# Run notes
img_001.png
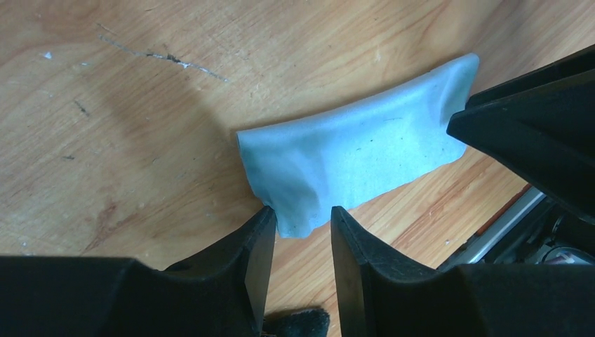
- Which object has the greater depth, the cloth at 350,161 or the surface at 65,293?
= cloth at 350,161
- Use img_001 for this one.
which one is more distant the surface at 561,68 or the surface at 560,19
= surface at 560,19
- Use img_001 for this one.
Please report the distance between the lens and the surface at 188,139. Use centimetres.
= 12.1
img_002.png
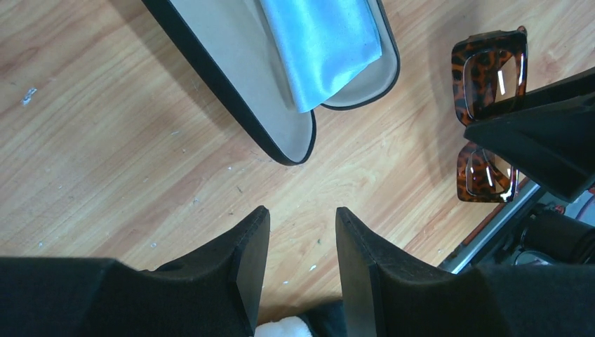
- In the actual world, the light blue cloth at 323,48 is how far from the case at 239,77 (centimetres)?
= 5.9
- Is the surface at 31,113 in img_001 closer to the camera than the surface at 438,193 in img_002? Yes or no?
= Yes.
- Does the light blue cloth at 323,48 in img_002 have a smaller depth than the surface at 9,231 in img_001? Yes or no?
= No.
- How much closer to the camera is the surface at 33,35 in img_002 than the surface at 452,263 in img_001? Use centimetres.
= 14.1
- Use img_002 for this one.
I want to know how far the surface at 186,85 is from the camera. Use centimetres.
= 17.1
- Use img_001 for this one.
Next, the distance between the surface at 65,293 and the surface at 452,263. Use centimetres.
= 30.4
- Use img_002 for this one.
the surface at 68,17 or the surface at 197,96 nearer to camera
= surface at 68,17
